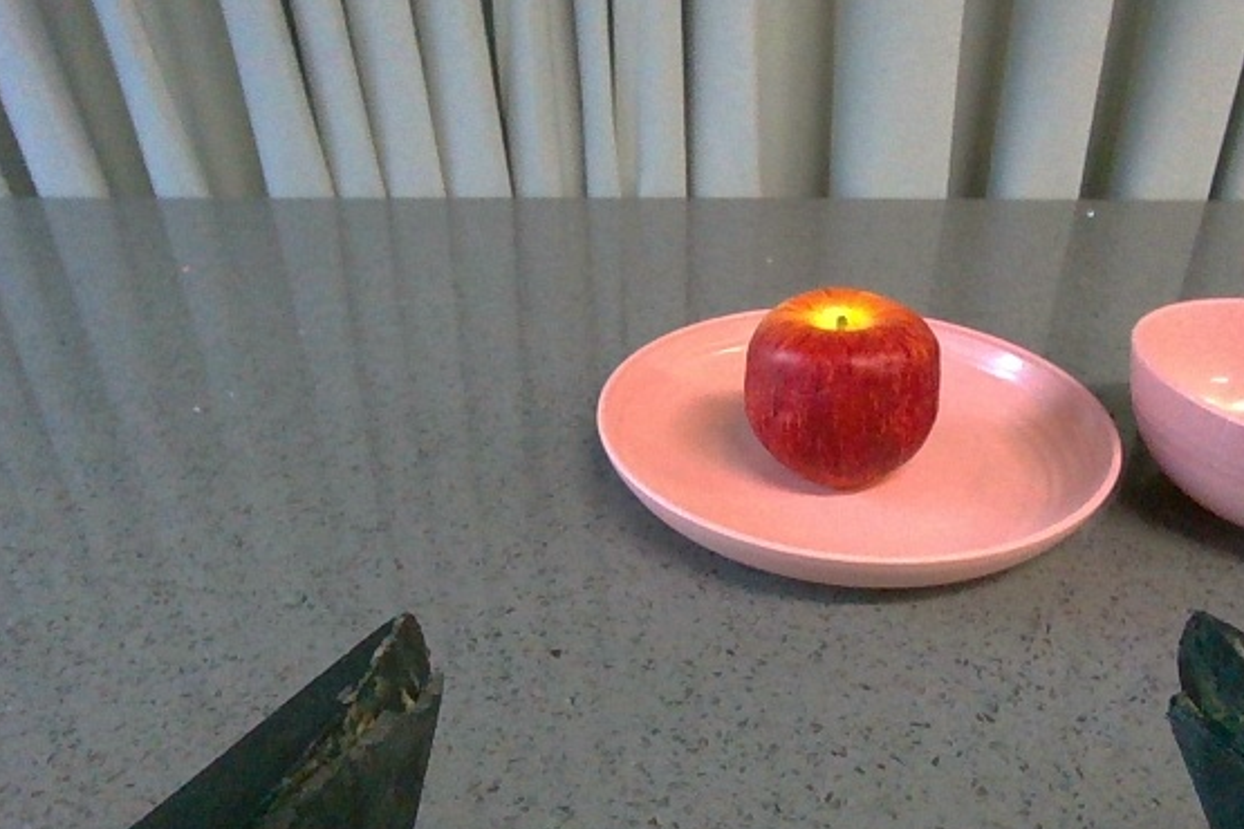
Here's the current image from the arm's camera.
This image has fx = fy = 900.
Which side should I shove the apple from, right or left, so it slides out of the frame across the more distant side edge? Right.
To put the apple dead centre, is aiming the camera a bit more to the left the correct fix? No.
